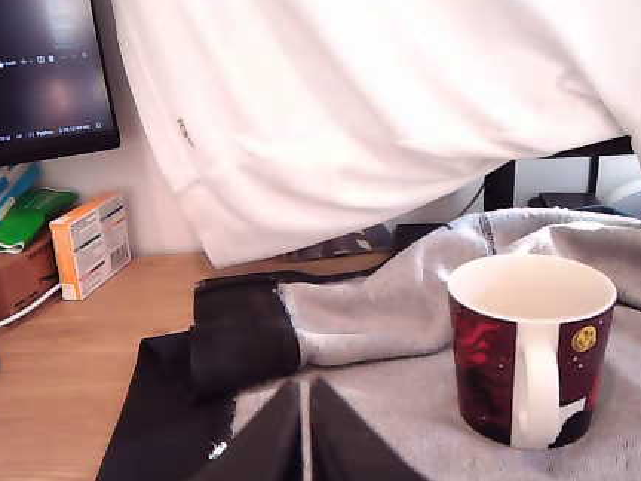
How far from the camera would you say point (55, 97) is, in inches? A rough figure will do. 23
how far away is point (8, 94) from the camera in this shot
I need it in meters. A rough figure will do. 0.58
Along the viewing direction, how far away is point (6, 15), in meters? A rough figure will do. 0.56
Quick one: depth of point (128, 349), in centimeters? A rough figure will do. 53
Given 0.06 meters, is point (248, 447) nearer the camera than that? no
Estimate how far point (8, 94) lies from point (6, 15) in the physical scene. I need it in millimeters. 66
